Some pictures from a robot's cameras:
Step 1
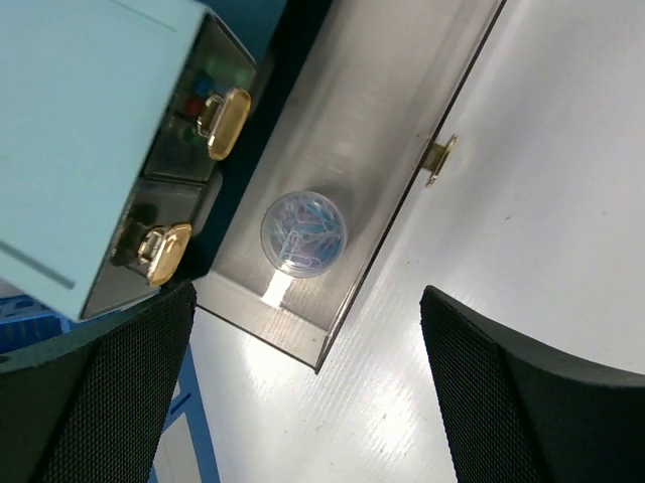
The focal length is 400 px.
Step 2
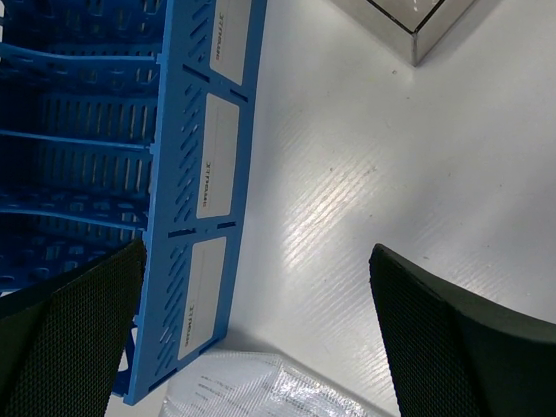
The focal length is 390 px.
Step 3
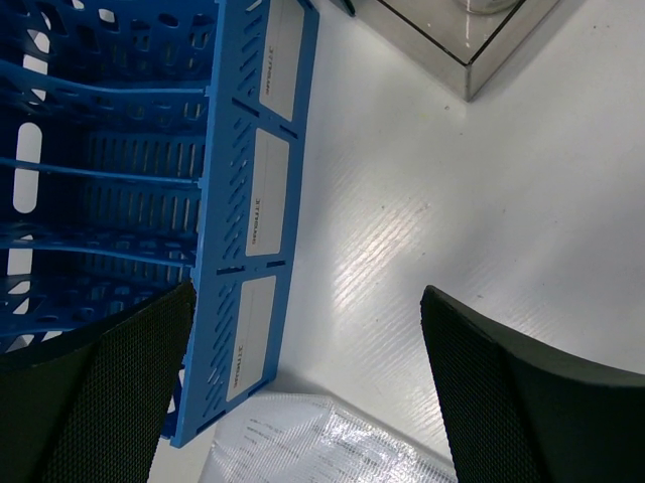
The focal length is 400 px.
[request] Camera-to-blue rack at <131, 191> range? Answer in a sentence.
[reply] The z-distance from the camera to the blue rack at <131, 191> is 15.6 in.
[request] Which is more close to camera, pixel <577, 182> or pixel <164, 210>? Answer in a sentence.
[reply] The nearer to the camera, of pixel <577, 182> and pixel <164, 210>, is pixel <577, 182>.
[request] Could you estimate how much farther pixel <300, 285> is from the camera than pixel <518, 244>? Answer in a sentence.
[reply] Pixel <300, 285> sits deeper in the scene than pixel <518, 244>, by 2.4 in.
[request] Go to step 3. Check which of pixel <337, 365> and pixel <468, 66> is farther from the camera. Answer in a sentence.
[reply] Given pixel <337, 365> and pixel <468, 66>, the farther one from the lens is pixel <337, 365>.
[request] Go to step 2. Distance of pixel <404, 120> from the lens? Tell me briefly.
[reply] Pixel <404, 120> appears at a camera distance of 11.7 in.
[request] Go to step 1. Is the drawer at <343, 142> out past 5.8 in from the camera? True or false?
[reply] true
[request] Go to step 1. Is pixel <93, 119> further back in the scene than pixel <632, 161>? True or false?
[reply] false
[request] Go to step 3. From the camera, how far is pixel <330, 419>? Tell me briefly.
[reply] Pixel <330, 419> lies at roughly 12.8 in from the camera.
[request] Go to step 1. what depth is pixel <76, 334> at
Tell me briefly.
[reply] Pixel <76, 334> sits 3.7 in from the camera.
